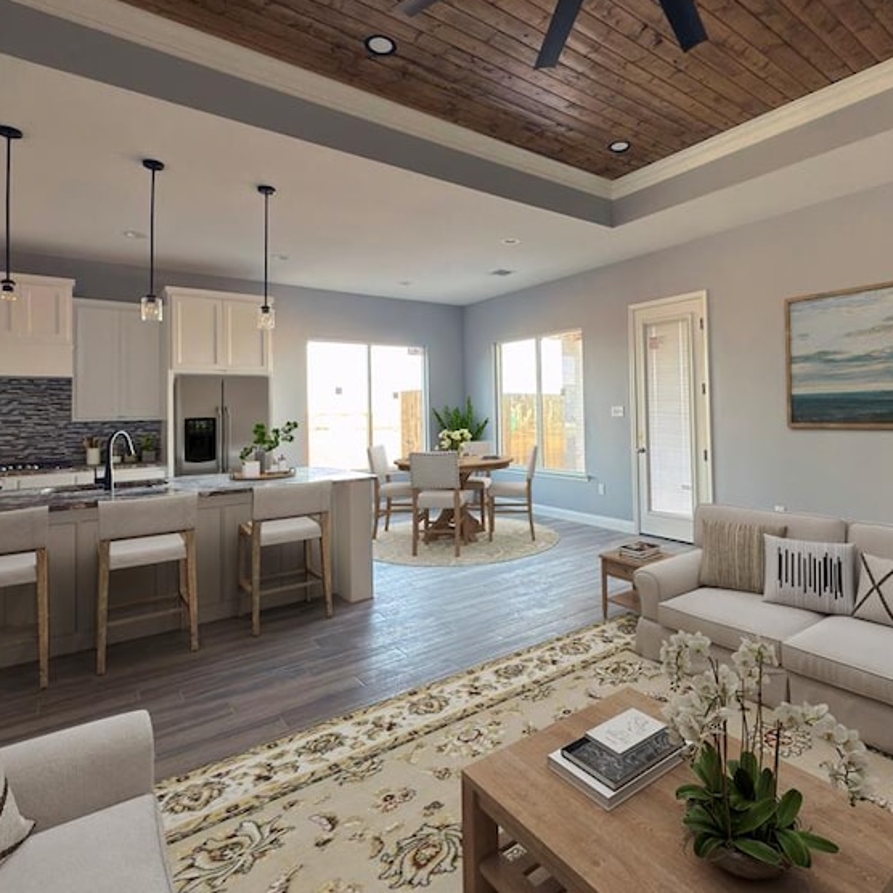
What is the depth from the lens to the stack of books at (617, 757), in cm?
163.7
